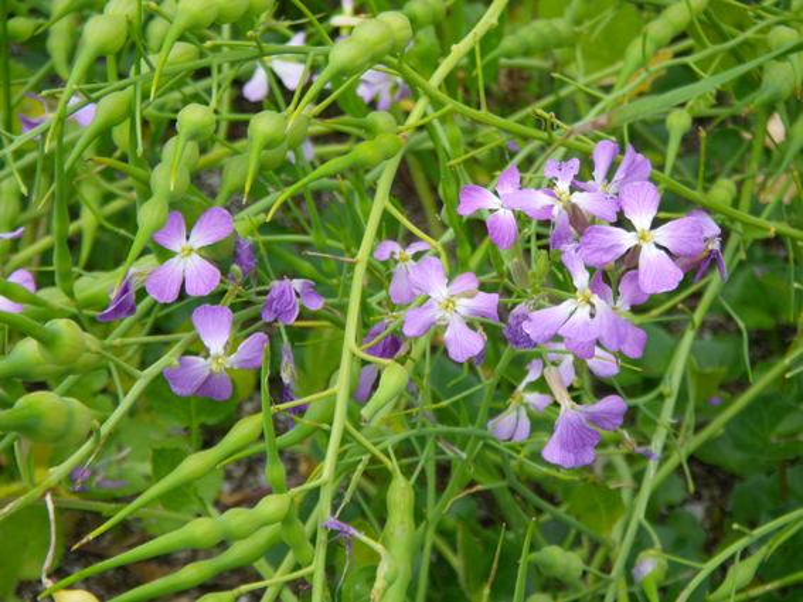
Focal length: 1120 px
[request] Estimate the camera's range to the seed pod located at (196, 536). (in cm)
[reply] Roughly 21.0 centimetres from the viewpoint.
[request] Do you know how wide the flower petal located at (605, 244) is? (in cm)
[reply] About 0.8 centimetres, judging by the image.
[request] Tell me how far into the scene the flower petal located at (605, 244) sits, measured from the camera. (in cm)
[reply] 23.2 centimetres from the camera.
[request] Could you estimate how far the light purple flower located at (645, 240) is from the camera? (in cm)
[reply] About 24.1 centimetres from the camera.
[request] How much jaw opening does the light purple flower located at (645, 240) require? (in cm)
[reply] About 2.4 centimetres.
